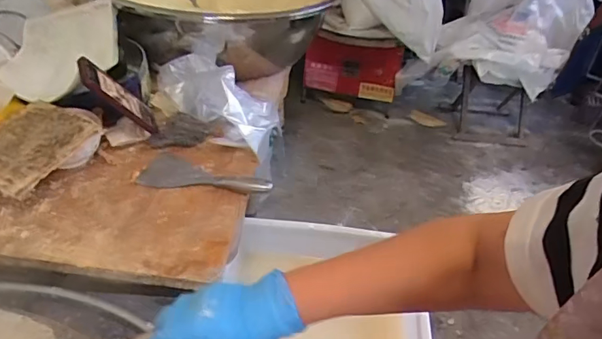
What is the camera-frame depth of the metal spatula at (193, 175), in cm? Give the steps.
Opposite edges: (136, 178), (273, 185)
Real size across the line of sight ≈ 23.0 cm
Apparent size = √((273 - 136)² + (185 - 178)²) = 137 px
Focal length ≈ 490 px
Depth = focal length × real size / apparent size = 490 × 23.0 / 137 = 82.3 cm
